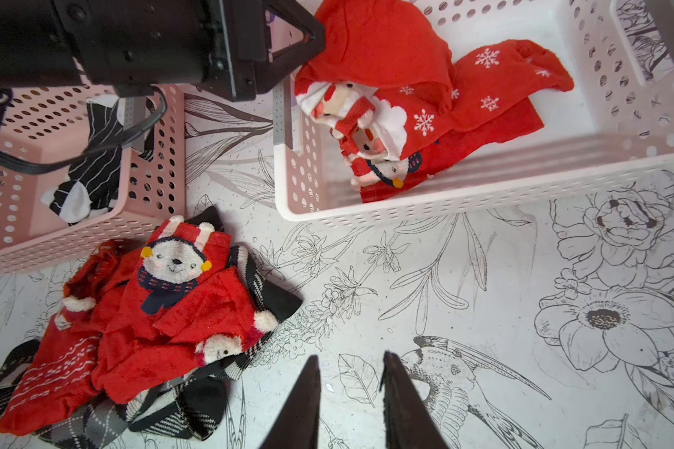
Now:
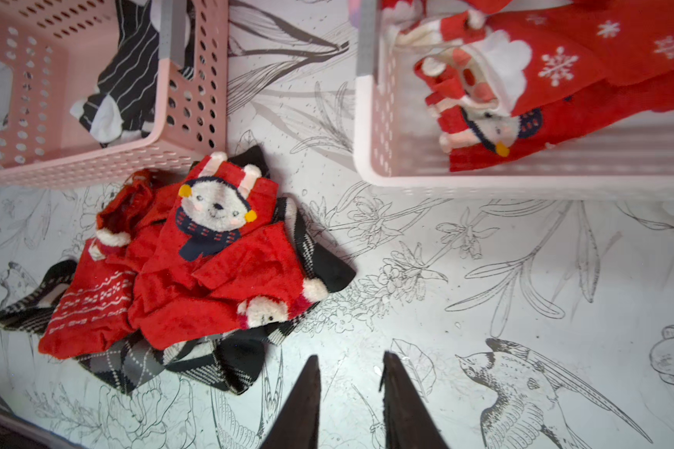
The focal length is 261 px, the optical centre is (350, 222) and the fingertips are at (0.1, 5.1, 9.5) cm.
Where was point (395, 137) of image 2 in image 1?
[322, 184]
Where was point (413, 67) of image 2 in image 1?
[329, 132]
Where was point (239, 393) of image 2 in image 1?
[203, 439]
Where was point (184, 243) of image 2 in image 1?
[145, 298]
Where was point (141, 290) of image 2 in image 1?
[105, 349]
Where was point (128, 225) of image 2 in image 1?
[93, 291]
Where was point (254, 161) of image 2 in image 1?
[208, 219]
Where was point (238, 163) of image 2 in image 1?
[193, 222]
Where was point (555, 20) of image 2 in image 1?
[417, 91]
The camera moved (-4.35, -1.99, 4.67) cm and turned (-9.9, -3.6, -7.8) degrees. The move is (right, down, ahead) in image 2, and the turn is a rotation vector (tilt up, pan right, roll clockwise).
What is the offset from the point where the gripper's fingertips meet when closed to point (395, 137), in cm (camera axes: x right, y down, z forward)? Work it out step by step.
In image 1: (322, 184)
Lens distortion: small
Corrected for the turn = (322, 184) rotated by (9.9, 3.6, 7.8) degrees = (346, 134)
Shift in x = 346 - 395 = -49 px
Pixels from centre = 346 - 350 = -4 px
Depth = (focal length · move right - pixels from centre · move ahead) / shift = (261 · (-4.35) - (-4) · 4.67) / (-49) = (-1135.35 - (-18.68)) / (-49) = -1116.67 / (-49) = 22.8 cm
Right of the camera ≈ 3.9 cm
Down from the camera ≈ -6.9 cm
Offset = (right, down, depth) - fingertips = (3.9, -6.9, 22.8) - (0.1, 5.1, 9.5) = (3.8, -12.0, 13.3) cm
If I closed now, would that point be between the fingertips? no
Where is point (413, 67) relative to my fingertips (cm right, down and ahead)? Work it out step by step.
In image 1: (329, 132)
Lens distortion: small
Corrected for the turn = (329, 132) rotated by (9.9, 3.6, 7.8) degrees = (361, 77)
Shift in x = 361 - 413 = -52 px
Pixels from centre = 361 - 350 = 11 px
Depth = (focal length · move right - pixels from centre · move ahead) / shift = (261 · (-4.35) - 11 · 4.67) / (-52) = (-1135.35 - 51.37) / (-52) = -1186.72 / (-52) = 22.8 cm
Right of the camera ≈ 5.5 cm
Down from the camera ≈ -12.5 cm
Offset = (right, down, depth) - fingertips = (5.5, -12.5, 22.8) - (0.1, 5.1, 9.5) = (5.4, -17.6, 13.3) cm
If I closed now, would that point be between the fingertips? no
